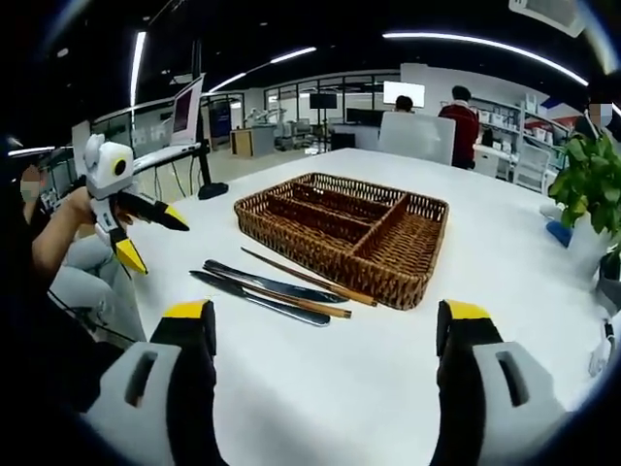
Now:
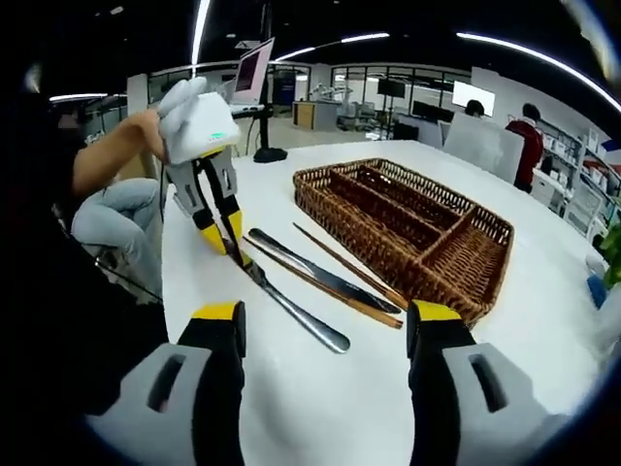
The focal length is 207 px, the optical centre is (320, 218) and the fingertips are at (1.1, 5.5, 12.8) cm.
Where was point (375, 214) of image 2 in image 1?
[312, 224]
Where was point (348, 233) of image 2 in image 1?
[288, 245]
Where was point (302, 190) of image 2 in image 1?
[244, 217]
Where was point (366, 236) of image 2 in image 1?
[303, 244]
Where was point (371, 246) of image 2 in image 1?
[309, 251]
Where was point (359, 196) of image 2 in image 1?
[295, 212]
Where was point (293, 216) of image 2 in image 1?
[240, 241]
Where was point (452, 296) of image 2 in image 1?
[388, 276]
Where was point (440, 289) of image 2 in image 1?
[375, 273]
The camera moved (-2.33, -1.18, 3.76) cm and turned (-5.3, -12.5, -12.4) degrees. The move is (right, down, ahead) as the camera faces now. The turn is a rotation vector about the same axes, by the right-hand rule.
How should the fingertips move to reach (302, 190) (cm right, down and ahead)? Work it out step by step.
Match in image 1: (244, 217)
Lens distortion: small
Corrected for the turn = (244, 217) rotated by (5.3, 12.5, 12.4) degrees = (295, 188)
Disparity in x = 295 - 302 = -7 px, too small to triangulate
Estimated depth ≈ 34.5 cm
Right of the camera = (x - centre x) · depth / focal length = (302 - 320) · 34.5 / 207 = -3.0 cm
Down from the camera = (y - centre y) · depth / focal length = (190 - 218) · 34.5 / 207 = -4.7 cm
Offset = (right, down, depth) - fingertips = (-3.0, -4.7, 34.5) - (1.1, 5.5, 12.8) = (-4.1, -10.2, 21.7) cm
Would closing now pinch that exact spot? no
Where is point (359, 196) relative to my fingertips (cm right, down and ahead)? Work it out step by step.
Match in image 1: (295, 212)
Lens distortion: too large to triangulate
Estimated depth ≈ 35.3 cm
Right of the camera ≈ 6.8 cm
Down from the camera ≈ -3.8 cm
Offset = (right, down, depth) - fingertips = (6.8, -3.8, 35.3) - (1.1, 5.5, 12.8) = (5.7, -9.3, 22.5) cm
Would closing now pinch that exact spot? no
